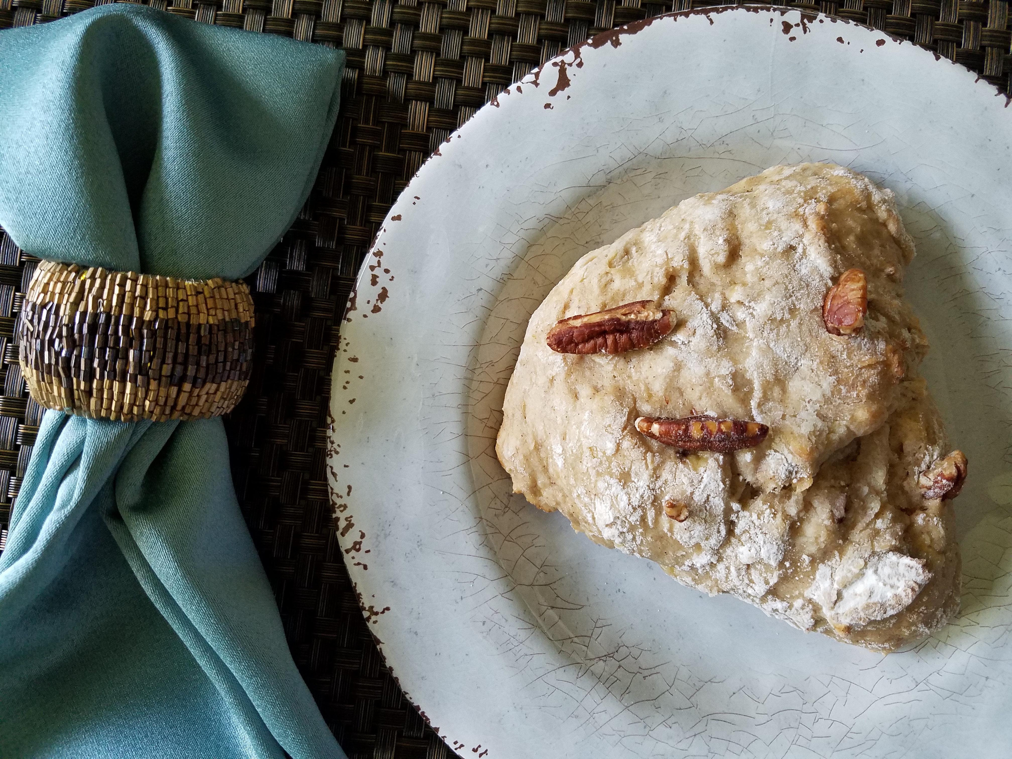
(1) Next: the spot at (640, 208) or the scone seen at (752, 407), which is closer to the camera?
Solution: The scone seen at (752, 407)
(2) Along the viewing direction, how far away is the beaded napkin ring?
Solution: Around 21.0 cm
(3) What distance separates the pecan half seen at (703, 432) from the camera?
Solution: Around 18.6 cm
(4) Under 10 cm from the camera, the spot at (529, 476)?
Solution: Nope
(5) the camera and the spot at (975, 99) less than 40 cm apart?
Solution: Yep
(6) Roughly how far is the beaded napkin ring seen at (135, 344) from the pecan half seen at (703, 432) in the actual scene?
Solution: Around 13.7 cm
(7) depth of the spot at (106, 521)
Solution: Around 23.1 cm
